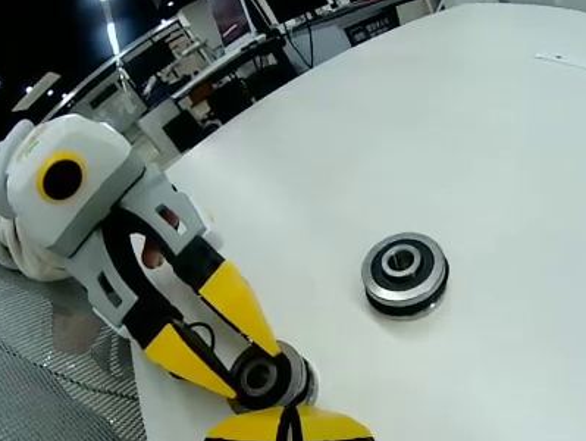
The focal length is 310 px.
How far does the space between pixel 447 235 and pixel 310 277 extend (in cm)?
8.6

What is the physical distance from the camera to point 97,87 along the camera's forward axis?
4492mm

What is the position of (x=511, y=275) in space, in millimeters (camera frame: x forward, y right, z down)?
(124, 108, 23)

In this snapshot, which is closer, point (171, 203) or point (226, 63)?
point (171, 203)

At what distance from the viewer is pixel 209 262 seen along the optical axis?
14.2 centimetres

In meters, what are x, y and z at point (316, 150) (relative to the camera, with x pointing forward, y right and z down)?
(0.313, 0.024, -0.072)

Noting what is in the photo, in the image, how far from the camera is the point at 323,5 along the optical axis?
236.2 cm

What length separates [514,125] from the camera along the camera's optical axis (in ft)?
0.667

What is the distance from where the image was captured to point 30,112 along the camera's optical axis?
3772 mm

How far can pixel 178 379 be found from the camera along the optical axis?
171 millimetres

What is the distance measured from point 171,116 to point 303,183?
12.488ft

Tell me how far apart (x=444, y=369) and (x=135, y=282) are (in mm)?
164

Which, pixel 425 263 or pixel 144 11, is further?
pixel 144 11

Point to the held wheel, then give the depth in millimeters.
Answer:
(268, 377), 126 millimeters

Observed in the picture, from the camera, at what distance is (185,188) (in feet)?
1.390

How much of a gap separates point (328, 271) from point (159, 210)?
0.104m

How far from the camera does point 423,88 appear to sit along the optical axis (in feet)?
1.056
